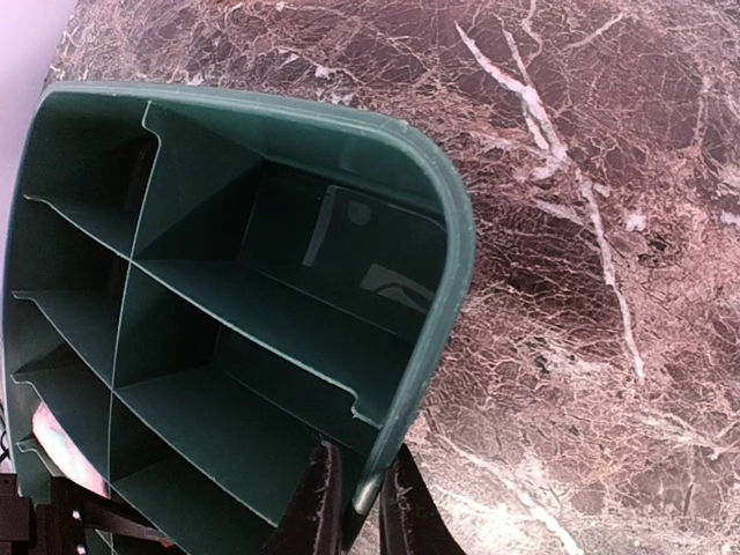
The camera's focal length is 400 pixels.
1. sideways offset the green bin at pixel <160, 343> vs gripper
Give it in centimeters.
9.0 cm to the left
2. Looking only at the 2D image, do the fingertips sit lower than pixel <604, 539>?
no
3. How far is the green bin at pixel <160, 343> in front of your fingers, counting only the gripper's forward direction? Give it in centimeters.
7.0 cm
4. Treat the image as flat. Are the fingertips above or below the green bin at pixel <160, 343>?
below
